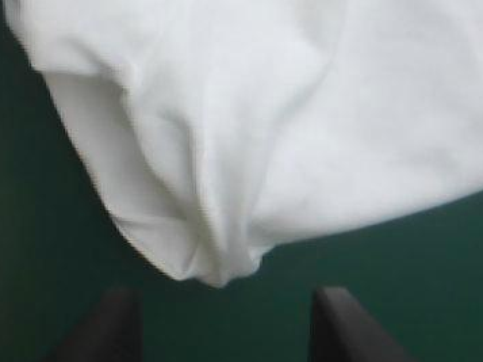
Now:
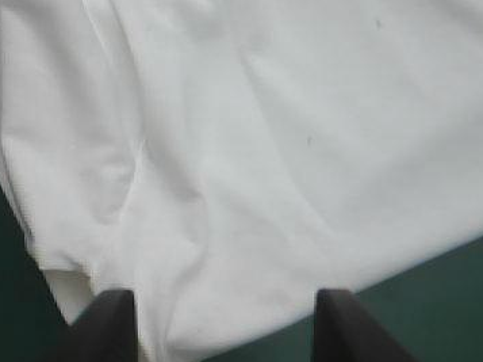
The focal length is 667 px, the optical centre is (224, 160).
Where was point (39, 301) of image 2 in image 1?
[25, 103]
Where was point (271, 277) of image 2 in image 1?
[434, 123]
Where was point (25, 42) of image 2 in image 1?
out of view
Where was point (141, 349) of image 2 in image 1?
[205, 222]
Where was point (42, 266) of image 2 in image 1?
[38, 63]
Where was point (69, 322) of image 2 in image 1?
[76, 146]
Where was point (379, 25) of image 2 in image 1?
out of view
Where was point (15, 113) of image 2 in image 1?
out of view
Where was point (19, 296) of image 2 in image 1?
out of view
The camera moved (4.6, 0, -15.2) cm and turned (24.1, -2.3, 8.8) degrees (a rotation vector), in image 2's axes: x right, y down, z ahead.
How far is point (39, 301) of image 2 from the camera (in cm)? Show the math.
Same point in image 1: (25, 103)
Lens distortion: small
With the camera's turn undone = (25, 103) rotated by (-24.1, 2.3, -8.8) degrees = (58, 422)
Parallax in y = 422 - 301 = 121 px
Pixels from centre = 422 - 160 = 262 px
Depth = (focal length * move down - pixels from centre * move ahead) / parallax = (667 * 0 - 262 * (-15.2)) / 121 = (0 - (-3982.4)) / 121 = 3982.4 / 121 = 32.9 cm
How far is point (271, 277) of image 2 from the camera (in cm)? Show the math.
Same point in image 1: (434, 123)
Lens distortion: small
With the camera's turn undone = (434, 123) rotated by (-24.1, 2.3, -8.8) degrees = (491, 378)
Parallax in x = 491 - 271 = 220 px
Pixels from centre = 491 - 224 = 267 px
Depth = (focal length * move right - pixels from centre * move ahead) / parallax = (667 * 4.6 - 267 * (-15.2)) / 220 = (3068.2 - (-4058.4)) / 220 = 7126.6 / 220 = 32.4 cm
